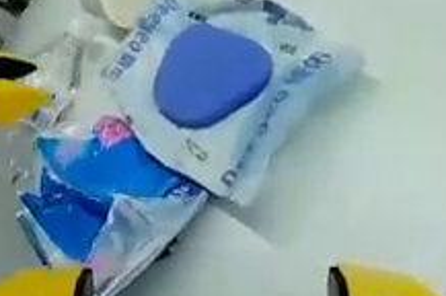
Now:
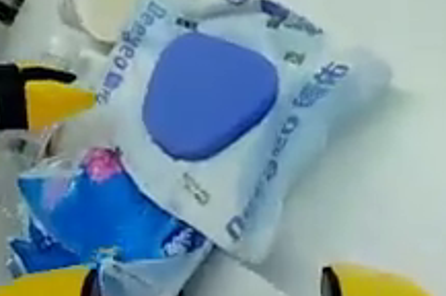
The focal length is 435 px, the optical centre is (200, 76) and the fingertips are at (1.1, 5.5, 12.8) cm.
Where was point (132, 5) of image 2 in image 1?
out of view
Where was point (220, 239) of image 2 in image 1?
[215, 187]
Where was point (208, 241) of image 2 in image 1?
[204, 191]
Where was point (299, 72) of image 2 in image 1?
[290, 59]
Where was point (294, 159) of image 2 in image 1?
[283, 121]
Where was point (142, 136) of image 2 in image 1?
[151, 107]
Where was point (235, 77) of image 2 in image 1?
[235, 62]
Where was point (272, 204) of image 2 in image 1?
[261, 157]
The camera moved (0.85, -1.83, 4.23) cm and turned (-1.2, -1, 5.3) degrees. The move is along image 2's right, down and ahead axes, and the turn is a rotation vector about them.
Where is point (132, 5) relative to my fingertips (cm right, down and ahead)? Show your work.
Match in image 1: out of view, so can't triangulate
Estimated depth ≈ 35.2 cm
Right of the camera ≈ -5.6 cm
Down from the camera ≈ -5.9 cm
From the fingertips = (right, down, depth) - fingertips = (-5.6, -5.9, 35.2) - (1.1, 5.5, 12.8) = (-6.7, -11.4, 22.4) cm
Is that point where the fingertips would close? no
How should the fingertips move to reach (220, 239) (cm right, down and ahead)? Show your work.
Match in image 1: (215, 187)
Lens distortion: too large to triangulate
Estimated depth ≈ 17.7 cm
Right of the camera ≈ 0.9 cm
Down from the camera ≈ 7.0 cm
From the fingertips = (right, down, depth) - fingertips = (0.9, 7.0, 17.7) - (1.1, 5.5, 12.8) = (-0.2, 1.5, 4.9) cm
Is that point where the fingertips would close? no
